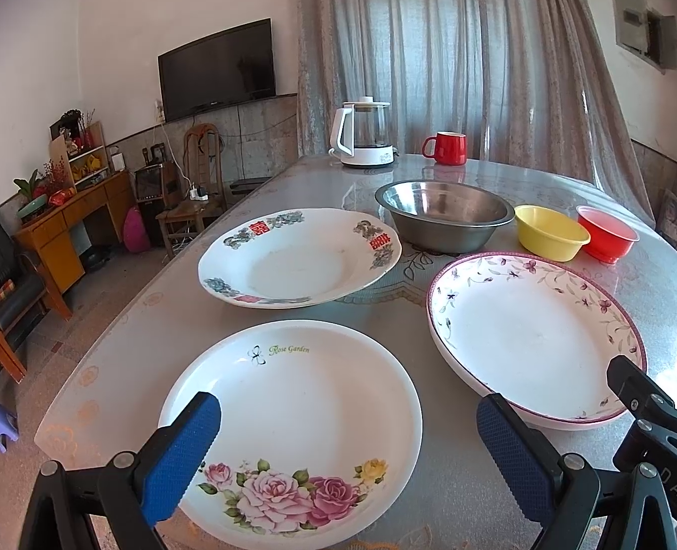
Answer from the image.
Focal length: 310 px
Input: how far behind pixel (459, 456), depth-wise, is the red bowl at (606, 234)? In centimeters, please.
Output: Around 14.9 cm
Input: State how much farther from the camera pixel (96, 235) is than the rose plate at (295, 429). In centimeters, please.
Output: Around 216.3 cm
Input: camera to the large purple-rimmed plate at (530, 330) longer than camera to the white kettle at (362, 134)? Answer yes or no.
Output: No
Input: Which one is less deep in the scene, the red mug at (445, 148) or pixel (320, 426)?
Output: Pixel (320, 426)
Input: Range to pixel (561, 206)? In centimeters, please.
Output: Around 51.7 cm
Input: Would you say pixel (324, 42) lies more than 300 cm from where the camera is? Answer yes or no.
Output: No
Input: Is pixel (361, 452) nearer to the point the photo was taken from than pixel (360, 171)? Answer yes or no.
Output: Yes
